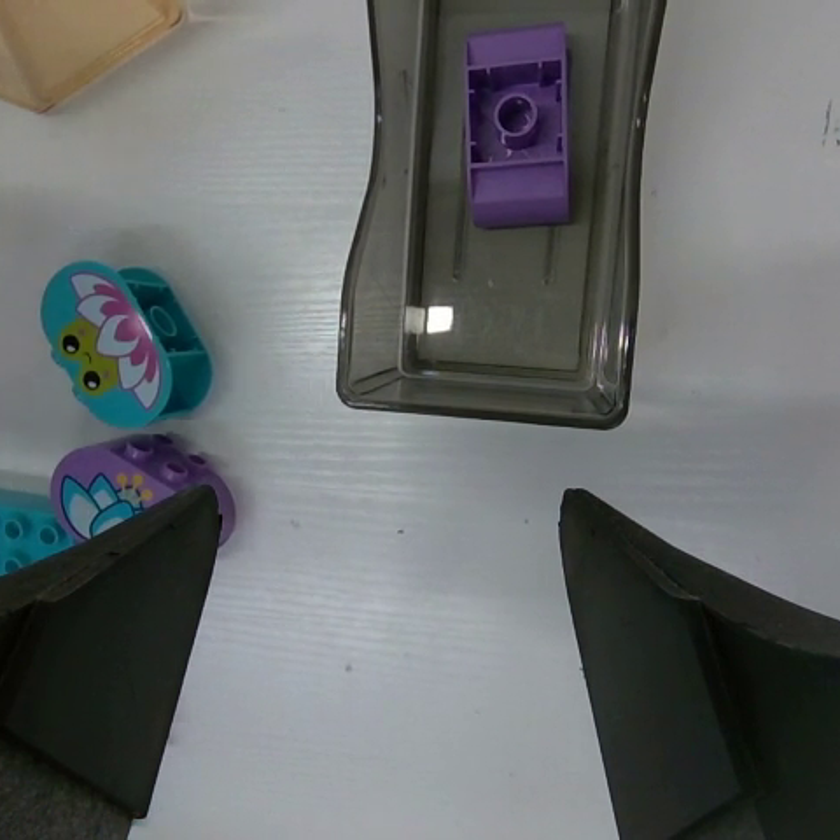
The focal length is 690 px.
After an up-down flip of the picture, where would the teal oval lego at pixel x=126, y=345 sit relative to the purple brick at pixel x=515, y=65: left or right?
Left.
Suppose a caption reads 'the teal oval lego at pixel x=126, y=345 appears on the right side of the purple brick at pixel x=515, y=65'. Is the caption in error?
Yes.
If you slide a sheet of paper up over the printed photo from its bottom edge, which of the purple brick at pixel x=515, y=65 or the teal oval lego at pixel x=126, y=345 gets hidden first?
The teal oval lego.
